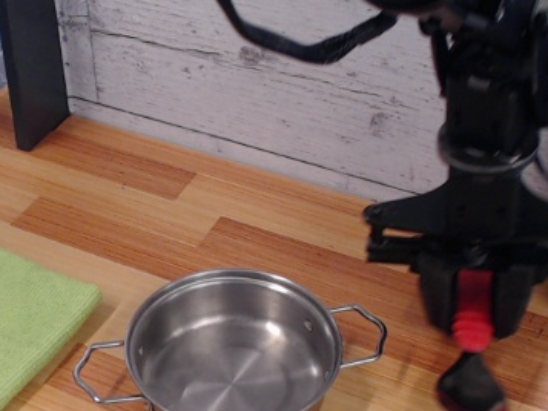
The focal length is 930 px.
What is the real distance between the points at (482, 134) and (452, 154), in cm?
1.5
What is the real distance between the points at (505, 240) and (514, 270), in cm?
1.7
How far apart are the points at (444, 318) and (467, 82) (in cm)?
13.1
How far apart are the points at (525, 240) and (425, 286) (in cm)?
5.1
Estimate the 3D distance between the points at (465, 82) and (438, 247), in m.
0.091
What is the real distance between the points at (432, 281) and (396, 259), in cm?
2.0
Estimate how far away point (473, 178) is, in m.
0.387
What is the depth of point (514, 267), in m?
0.418
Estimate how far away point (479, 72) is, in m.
0.358
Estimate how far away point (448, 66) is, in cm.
37.4
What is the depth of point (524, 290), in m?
0.422
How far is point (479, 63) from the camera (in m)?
0.362
